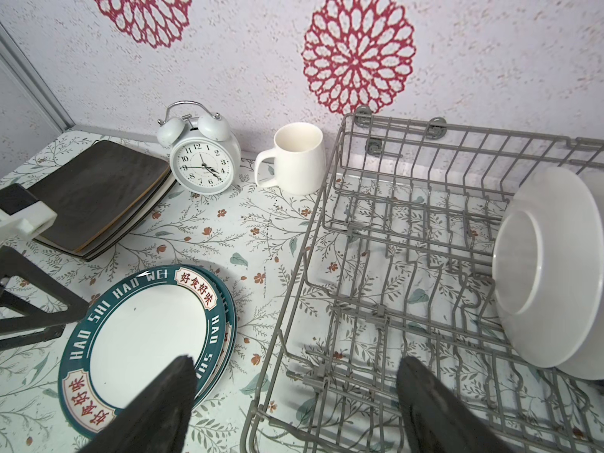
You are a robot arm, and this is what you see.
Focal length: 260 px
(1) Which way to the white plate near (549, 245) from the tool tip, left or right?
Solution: For the white plate near (549, 245), it's right.
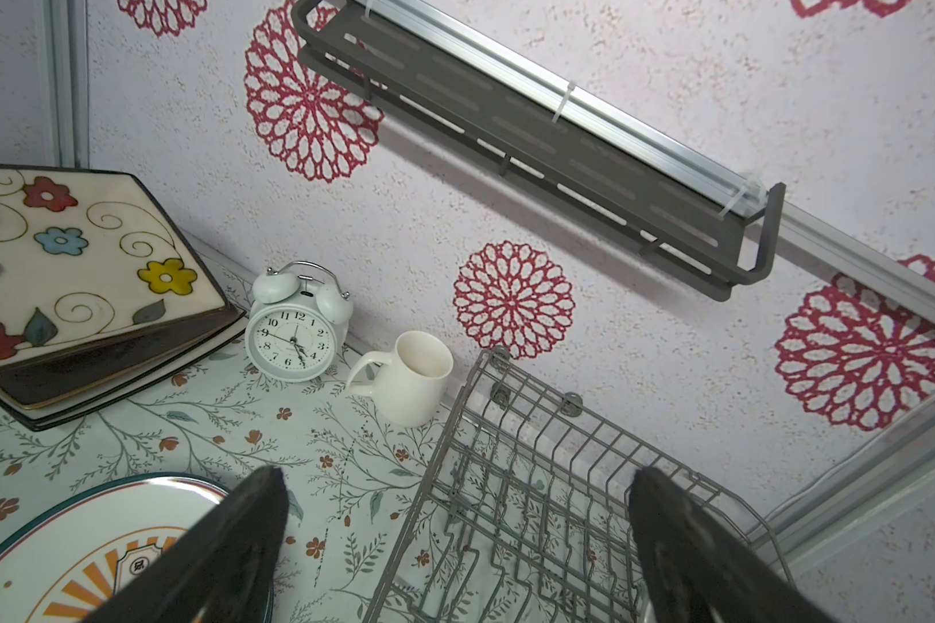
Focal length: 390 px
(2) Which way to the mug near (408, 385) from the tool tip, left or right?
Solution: For the mug near (408, 385), it's left.
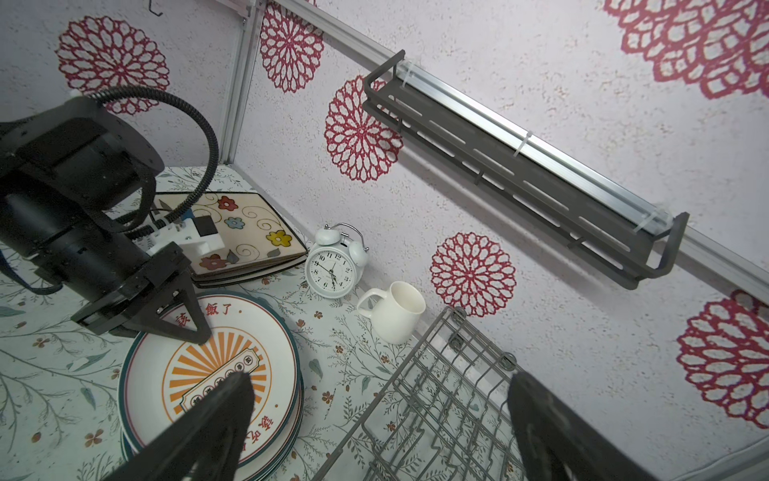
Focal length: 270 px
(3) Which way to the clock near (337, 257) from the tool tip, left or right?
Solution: For the clock near (337, 257), it's left.
